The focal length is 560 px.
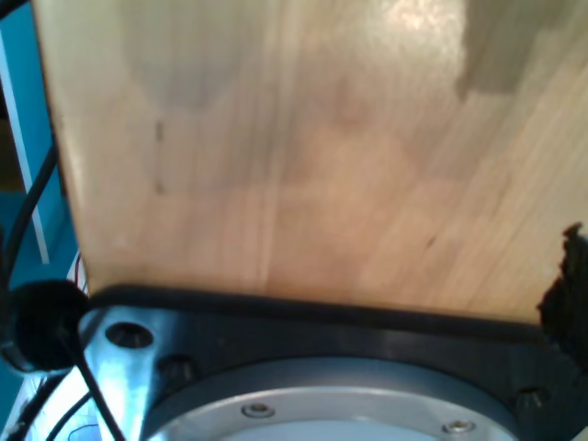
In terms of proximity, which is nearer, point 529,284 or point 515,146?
point 515,146

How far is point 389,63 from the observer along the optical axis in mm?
97

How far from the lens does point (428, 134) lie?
0.349 ft

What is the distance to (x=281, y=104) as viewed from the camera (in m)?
0.10

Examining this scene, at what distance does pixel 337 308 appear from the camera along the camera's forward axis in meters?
0.14

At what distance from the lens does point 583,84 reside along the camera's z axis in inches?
3.91

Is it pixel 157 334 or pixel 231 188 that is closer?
pixel 231 188

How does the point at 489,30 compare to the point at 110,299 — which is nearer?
the point at 489,30

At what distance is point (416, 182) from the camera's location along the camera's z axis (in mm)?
114

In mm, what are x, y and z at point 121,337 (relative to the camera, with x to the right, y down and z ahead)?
(-43, 29, 142)

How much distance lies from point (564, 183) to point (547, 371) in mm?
62

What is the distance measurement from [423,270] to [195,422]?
0.07m

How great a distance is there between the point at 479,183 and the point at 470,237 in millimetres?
15

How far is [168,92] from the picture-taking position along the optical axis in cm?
10.1

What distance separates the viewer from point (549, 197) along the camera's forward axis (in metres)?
0.12

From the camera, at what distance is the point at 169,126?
0.11 metres

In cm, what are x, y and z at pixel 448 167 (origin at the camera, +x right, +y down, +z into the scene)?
(3.1, -1.1, 11.2)

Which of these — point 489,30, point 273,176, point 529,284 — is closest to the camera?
point 489,30

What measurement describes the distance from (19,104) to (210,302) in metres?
1.14

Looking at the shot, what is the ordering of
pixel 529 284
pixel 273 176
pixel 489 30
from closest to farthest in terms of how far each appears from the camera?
1. pixel 489 30
2. pixel 273 176
3. pixel 529 284

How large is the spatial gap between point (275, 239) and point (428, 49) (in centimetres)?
5.2

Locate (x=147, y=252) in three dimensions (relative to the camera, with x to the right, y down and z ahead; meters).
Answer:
(-0.033, 0.006, 0.129)

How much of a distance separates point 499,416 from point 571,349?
0.03 m
